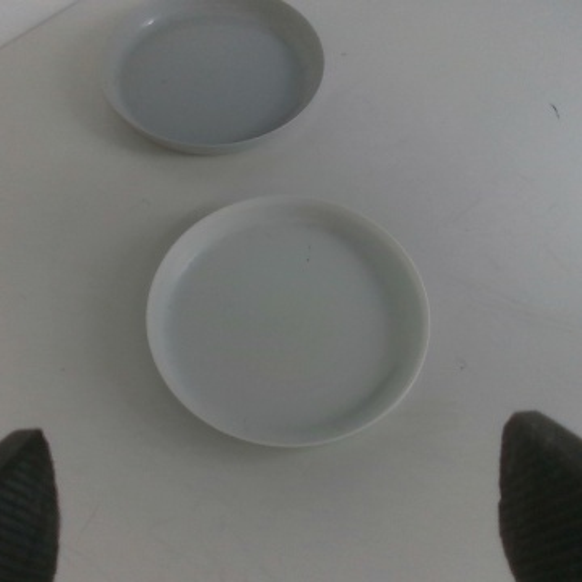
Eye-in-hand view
[INFO] width of the white bowl: 19 centimeters
